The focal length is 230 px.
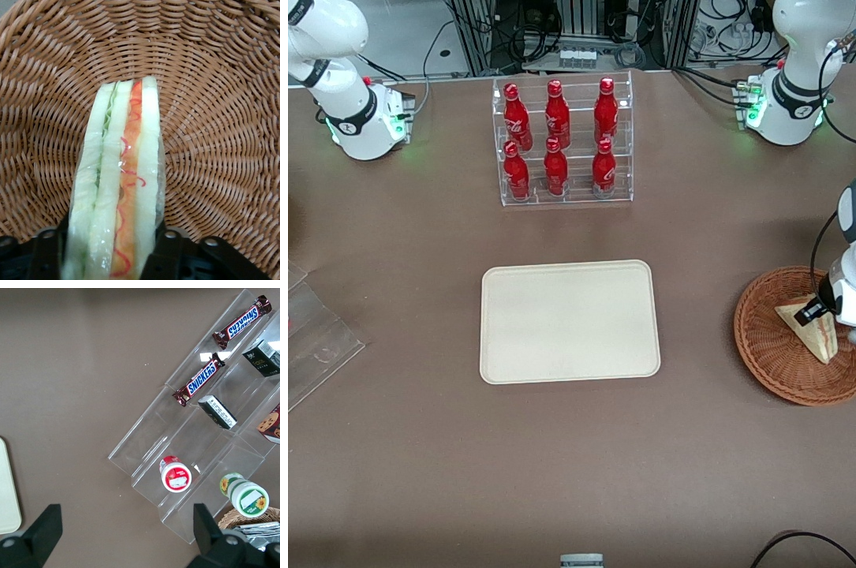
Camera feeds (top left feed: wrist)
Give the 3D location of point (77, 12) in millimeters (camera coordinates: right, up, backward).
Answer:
(-46, 92, -164)

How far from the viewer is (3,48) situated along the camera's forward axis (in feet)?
0.499

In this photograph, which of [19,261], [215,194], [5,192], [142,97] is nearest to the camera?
[19,261]

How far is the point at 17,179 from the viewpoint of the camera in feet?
0.660

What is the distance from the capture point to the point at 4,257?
0.324ft

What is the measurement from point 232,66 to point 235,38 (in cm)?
2.9

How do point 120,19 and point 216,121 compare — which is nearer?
point 120,19

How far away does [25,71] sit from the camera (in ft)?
0.572

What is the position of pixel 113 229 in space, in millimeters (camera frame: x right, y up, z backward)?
(-13, -45, -112)

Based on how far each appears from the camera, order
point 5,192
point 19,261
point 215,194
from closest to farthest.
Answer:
1. point 19,261
2. point 5,192
3. point 215,194

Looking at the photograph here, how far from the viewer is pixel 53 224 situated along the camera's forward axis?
0.216 meters

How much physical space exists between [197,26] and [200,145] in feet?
0.327

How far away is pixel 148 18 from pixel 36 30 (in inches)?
3.36

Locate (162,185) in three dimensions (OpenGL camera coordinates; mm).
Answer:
(13, -27, -133)

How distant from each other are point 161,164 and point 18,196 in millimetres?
141

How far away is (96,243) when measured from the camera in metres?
0.109

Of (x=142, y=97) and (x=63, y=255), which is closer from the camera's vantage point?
(x=63, y=255)

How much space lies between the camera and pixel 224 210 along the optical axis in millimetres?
220

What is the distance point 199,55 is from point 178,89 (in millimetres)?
33

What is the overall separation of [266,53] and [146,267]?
0.169m

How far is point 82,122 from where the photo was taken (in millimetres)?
202

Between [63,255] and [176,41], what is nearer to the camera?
[63,255]

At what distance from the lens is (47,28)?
0.162 metres
